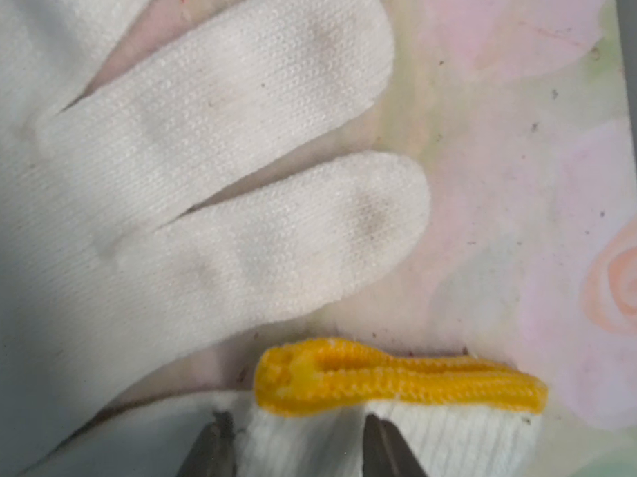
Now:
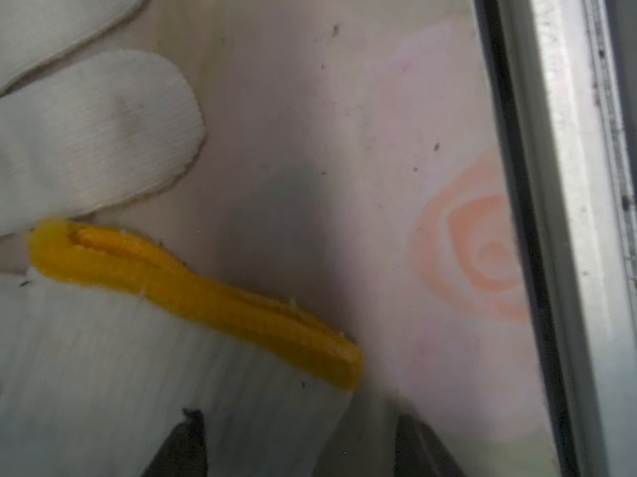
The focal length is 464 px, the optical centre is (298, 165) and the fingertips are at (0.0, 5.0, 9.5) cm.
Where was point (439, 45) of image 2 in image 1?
[607, 138]
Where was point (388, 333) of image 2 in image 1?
[563, 362]
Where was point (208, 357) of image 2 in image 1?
[454, 427]
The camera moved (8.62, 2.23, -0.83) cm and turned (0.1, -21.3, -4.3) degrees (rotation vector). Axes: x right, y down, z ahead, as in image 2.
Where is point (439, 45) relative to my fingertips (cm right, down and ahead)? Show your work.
Match in image 1: (607, 138)
Lens distortion: small
With the camera's turn undone = (607, 138) rotated by (-0.1, 21.3, 4.3) degrees = (962, 169)
Parallax in x = 962 - 439 = 523 px
Pixels from centre = 962 - 298 = 664 px
Depth = (focal length * move right - pixels from centre * move ahead) / parallax = (464 * 8.62 - 664 * (-0.83)) / 523 = (3999.68 - (-551.12)) / 523 = 4550.8 / 523 = 8.7 cm
Right of the camera: about 2.6 cm
Down from the camera: about -2.1 cm
From the fingertips = (right, down, depth) - fingertips = (2.6, -2.1, 8.7) - (0.0, 5.0, 9.5) = (2.6, -7.1, -0.8) cm
If I closed now, would that point be between the fingertips? no
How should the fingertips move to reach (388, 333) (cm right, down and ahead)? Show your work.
Match in image 1: (563, 362)
Lens distortion: small
With the camera's turn undone = (563, 362) rotated by (-0.1, 21.3, 4.3) degrees = (846, 471)
Parallax in x = 846 - 388 = 458 px
Pixels from centre = 846 - 298 = 548 px
Depth = (focal length * move right - pixels from centre * move ahead) / parallax = (464 * 8.62 - 548 * (-0.83)) / 458 = (3999.68 - (-454.84)) / 458 = 4454.52 / 458 = 9.7 cm
Right of the camera: about 1.9 cm
Down from the camera: about 3.3 cm
From the fingertips = (right, down, depth) - fingertips = (1.9, 3.3, 9.7) - (0.0, 5.0, 9.5) = (1.9, -1.7, 0.2) cm
If I closed now, would that point be between the fingertips? maybe
